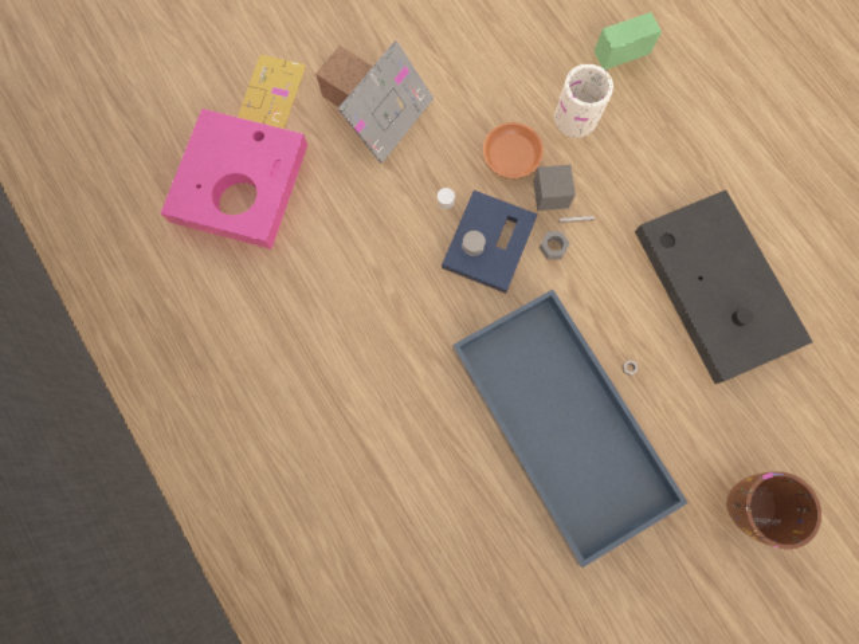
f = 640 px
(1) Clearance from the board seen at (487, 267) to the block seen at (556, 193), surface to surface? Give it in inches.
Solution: 0.3 inches
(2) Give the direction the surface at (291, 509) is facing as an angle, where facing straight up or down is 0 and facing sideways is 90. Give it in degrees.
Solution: 0 degrees
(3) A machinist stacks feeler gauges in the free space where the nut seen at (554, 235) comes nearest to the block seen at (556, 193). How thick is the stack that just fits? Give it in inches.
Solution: 1.1 inches
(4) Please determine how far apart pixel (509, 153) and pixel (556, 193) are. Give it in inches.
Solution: 3.1 inches
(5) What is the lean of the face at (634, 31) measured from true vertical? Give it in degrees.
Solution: 89 degrees
